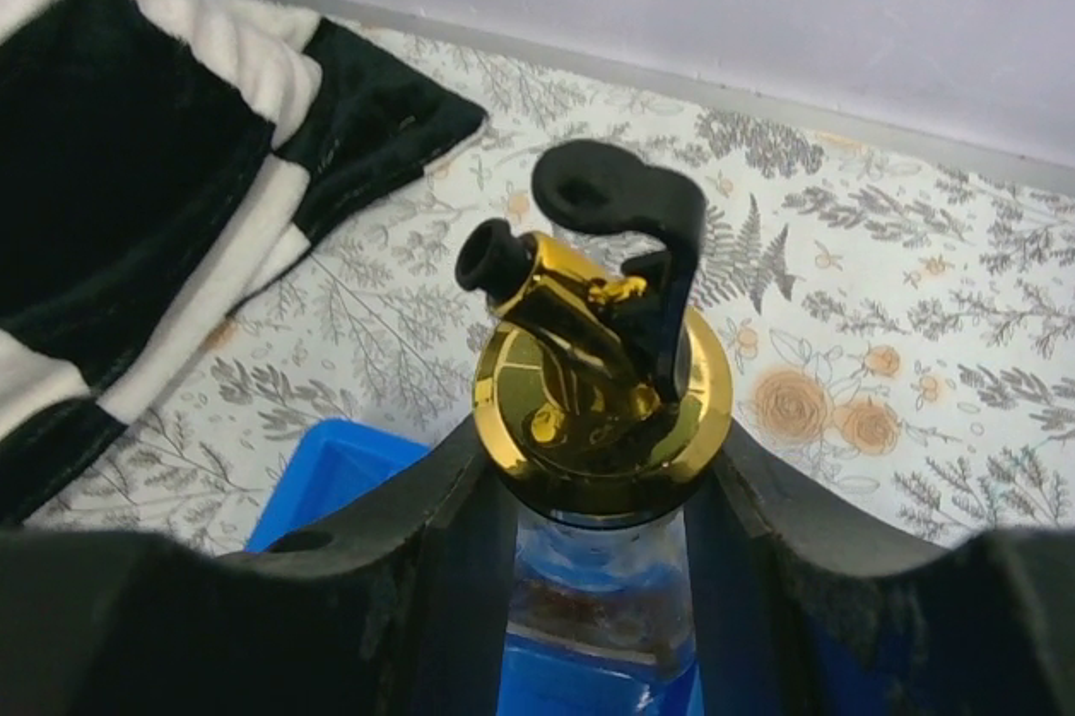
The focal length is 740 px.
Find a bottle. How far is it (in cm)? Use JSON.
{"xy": [605, 383], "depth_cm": 9.9}
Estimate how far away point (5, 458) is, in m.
0.336
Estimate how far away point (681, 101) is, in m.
0.473
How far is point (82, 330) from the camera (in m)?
0.336
